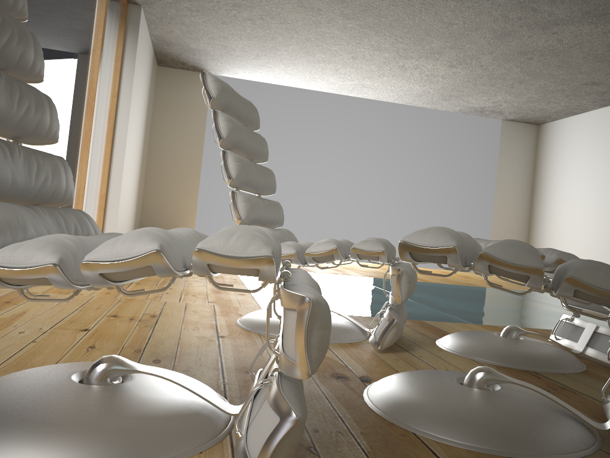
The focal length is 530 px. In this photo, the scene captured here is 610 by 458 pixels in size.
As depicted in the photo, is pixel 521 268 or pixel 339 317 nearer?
pixel 521 268

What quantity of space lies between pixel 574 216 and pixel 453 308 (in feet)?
16.5

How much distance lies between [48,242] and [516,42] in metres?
5.32

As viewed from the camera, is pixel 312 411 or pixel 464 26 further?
pixel 464 26

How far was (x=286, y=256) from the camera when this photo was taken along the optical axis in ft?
6.27

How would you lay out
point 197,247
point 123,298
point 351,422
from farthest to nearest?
point 123,298, point 351,422, point 197,247

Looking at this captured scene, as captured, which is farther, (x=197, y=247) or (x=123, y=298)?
(x=123, y=298)

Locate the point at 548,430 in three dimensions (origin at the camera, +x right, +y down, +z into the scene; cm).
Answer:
(51, 45, 110)

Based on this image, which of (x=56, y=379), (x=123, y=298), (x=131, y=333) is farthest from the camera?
(x=123, y=298)

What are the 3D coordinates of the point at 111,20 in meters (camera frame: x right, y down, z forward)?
(-1.69, -1.67, 4.59)

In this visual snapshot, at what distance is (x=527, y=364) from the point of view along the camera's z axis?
1820 mm

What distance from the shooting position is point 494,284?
3.81 ft

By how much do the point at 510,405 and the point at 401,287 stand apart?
2.21ft

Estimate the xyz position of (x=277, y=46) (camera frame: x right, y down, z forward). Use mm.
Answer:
(-310, -1904, 6031)

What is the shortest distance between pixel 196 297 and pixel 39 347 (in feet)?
4.11

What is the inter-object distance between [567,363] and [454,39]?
4.16 meters

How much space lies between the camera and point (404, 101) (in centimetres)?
788

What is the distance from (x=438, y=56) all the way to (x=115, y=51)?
11.0 feet

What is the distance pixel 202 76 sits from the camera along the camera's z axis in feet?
6.68

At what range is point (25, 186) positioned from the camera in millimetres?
1065

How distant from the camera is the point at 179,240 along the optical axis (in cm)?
96

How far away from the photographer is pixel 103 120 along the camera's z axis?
472 centimetres

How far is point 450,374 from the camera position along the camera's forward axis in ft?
4.53
